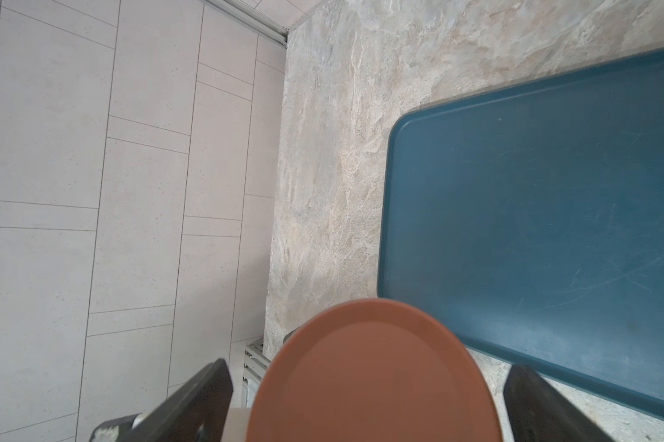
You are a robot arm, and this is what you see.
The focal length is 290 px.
Q1. If I wanted my jaws lined up with the brown lid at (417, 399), how far would I slide sideways? Roughly is fine.
A1. 15 mm to the right.

